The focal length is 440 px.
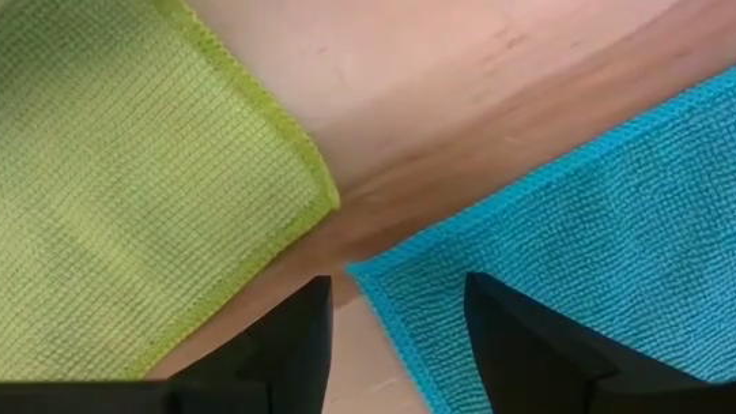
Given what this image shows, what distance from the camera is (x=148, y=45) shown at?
0.100 m

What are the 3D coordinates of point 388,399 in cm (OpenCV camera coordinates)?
(0.6, 5.5, 12.5)

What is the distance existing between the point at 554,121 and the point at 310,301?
79mm

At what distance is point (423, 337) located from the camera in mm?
122

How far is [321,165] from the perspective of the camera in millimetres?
112

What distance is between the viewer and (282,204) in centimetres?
10.9

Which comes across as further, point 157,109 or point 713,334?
point 713,334

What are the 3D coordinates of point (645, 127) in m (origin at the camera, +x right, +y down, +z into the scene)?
(0.074, -0.021, 0.119)

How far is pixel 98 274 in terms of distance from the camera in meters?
0.108

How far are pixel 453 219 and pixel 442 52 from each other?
1.70 inches

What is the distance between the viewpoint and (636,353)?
6.6 centimetres

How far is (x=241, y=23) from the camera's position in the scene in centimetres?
10.8

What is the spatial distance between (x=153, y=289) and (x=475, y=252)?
85mm

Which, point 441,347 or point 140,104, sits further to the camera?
point 441,347

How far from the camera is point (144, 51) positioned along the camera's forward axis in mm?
100

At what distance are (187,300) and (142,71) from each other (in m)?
0.057

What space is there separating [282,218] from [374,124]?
0.034m

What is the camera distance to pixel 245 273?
0.113m

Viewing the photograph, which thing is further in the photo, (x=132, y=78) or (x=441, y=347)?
(x=441, y=347)

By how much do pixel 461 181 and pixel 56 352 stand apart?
113mm

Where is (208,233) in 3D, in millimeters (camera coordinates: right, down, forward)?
(-40, 7, 109)
